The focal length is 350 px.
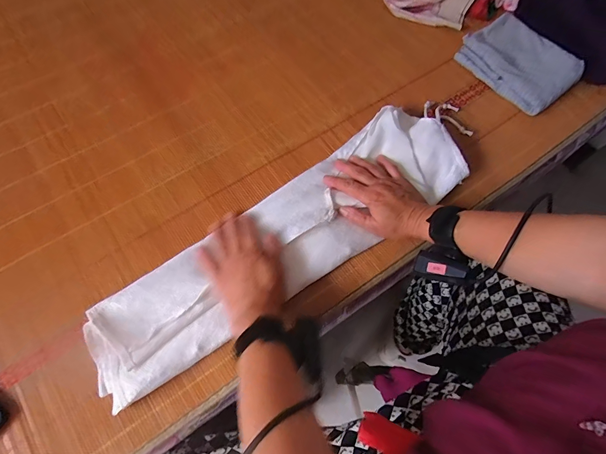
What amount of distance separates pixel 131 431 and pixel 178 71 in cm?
56.7

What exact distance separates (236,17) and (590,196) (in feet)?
4.526

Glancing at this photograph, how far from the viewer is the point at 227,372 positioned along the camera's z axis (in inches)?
17.36

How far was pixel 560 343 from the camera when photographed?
0.263 meters

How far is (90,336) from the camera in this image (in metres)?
0.437

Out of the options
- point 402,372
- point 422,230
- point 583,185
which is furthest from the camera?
point 583,185

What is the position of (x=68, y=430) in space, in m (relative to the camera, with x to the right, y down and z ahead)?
(-0.278, 0.242, 0.415)

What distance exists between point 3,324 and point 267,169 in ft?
1.345

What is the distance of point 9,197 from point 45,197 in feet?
0.165

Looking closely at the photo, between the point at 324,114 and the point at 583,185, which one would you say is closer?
the point at 324,114

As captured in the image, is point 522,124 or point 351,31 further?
point 351,31

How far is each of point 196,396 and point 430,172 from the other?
45.2cm

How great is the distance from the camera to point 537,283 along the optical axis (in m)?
0.356

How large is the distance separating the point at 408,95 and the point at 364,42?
0.136 meters

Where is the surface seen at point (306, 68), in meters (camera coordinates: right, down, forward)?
(0.006, -0.287, 0.637)

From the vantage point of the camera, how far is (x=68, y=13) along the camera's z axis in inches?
26.68

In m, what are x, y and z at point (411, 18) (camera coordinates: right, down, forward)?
(0.210, -0.404, 0.681)

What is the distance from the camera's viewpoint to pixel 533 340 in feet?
1.481

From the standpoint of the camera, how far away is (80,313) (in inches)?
18.36

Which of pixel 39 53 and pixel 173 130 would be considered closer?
pixel 173 130

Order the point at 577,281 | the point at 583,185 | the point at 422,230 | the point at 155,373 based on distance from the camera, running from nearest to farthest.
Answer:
the point at 577,281 → the point at 155,373 → the point at 422,230 → the point at 583,185

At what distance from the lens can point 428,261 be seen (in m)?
0.448

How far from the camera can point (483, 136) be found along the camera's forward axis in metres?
0.581
